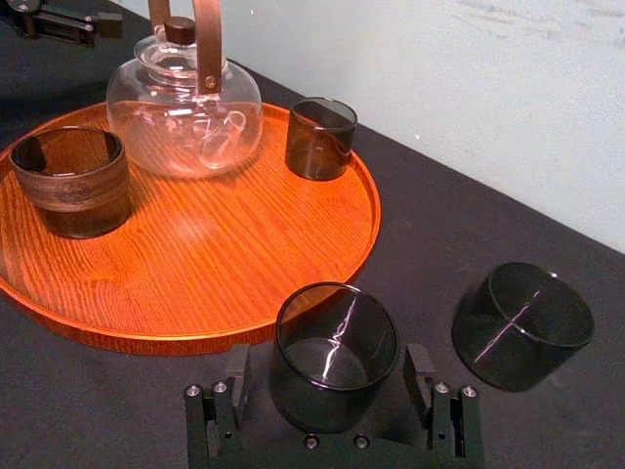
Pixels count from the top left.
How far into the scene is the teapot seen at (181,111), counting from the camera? 12.4 inches
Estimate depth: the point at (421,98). 17.7 inches
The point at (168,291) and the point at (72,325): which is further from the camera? the point at (168,291)
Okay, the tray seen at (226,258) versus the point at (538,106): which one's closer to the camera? the tray seen at (226,258)
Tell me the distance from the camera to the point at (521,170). 16.3 inches
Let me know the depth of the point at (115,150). 11.5 inches
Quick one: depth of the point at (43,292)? 9.9 inches
